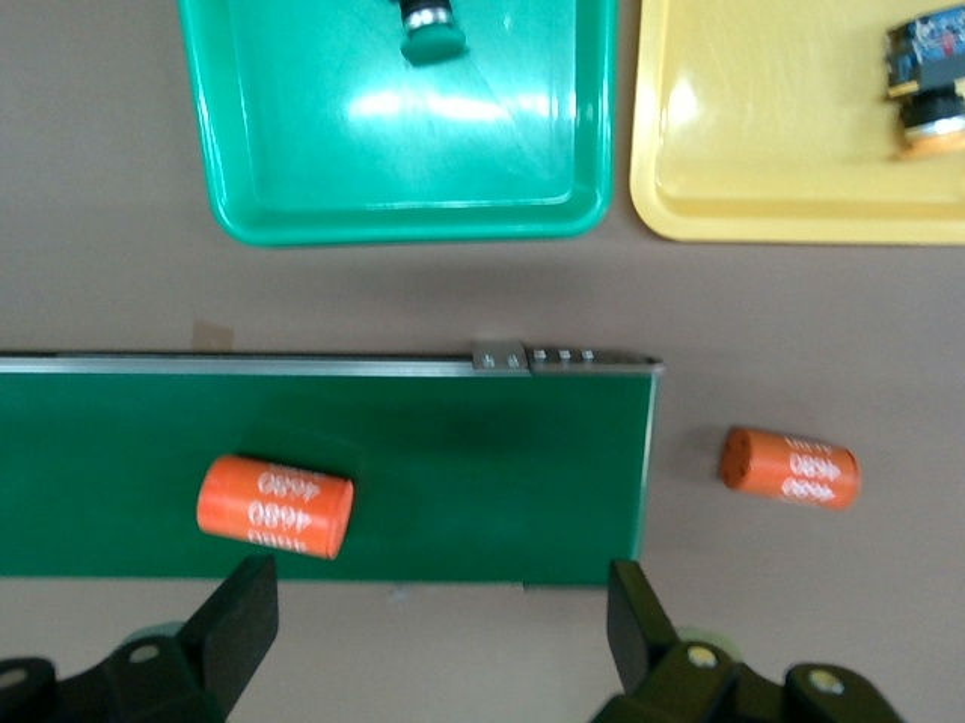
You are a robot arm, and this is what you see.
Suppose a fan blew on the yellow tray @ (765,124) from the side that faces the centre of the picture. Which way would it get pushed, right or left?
right
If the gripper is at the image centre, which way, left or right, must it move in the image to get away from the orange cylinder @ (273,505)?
right
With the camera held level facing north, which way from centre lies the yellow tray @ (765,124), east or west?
east
